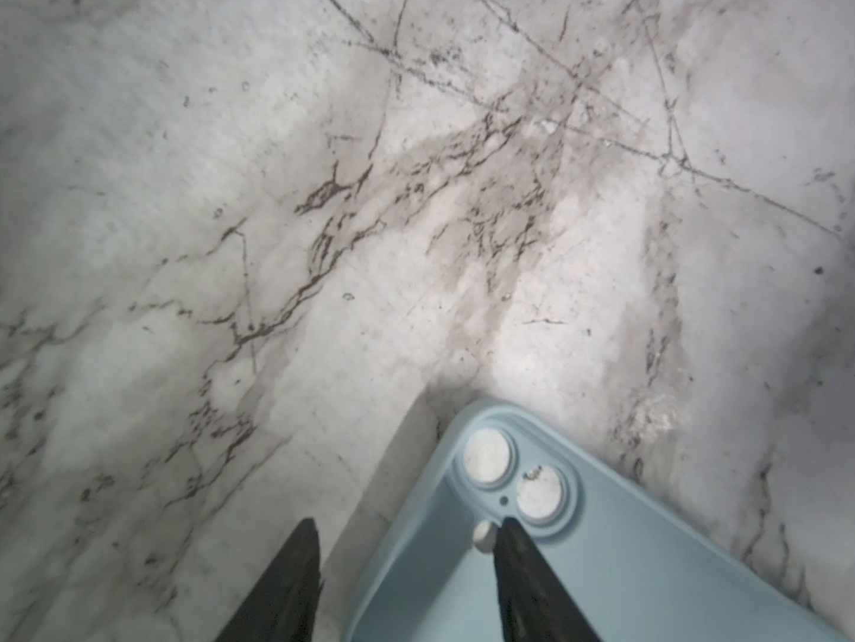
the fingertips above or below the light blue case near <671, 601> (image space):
above
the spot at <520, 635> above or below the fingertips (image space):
below
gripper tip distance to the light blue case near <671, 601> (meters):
0.083
